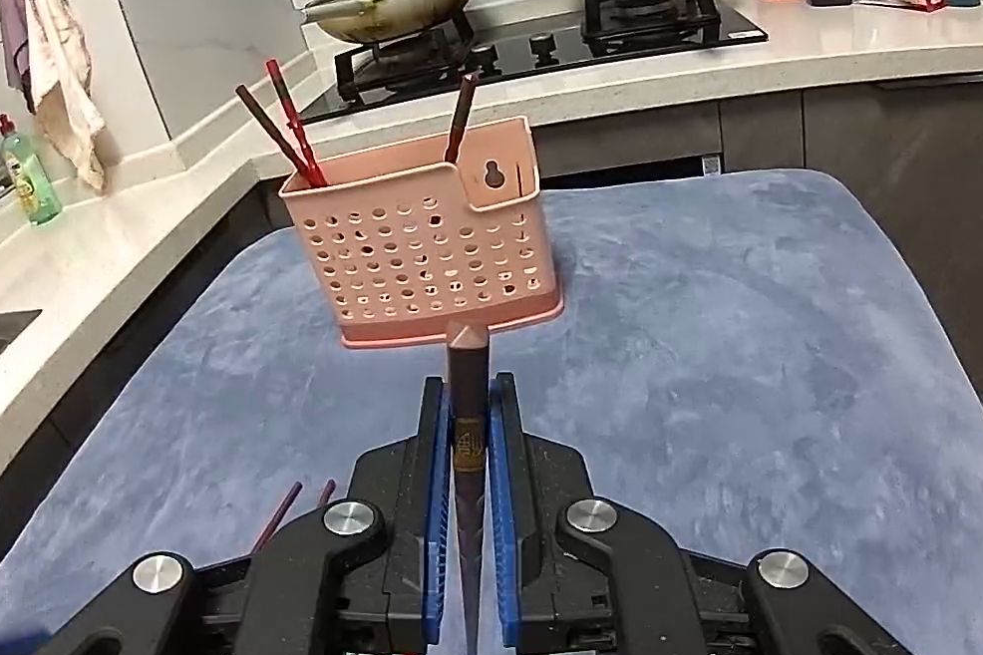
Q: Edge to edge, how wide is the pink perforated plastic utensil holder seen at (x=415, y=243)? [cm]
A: 17.8 cm
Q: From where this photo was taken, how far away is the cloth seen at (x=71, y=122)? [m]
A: 0.851 m
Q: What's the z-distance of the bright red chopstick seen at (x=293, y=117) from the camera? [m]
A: 0.474 m
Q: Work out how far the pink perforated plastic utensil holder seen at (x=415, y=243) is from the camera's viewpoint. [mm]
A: 445 mm
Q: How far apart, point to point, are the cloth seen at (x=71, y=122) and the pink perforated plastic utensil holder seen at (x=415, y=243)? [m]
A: 0.768 m
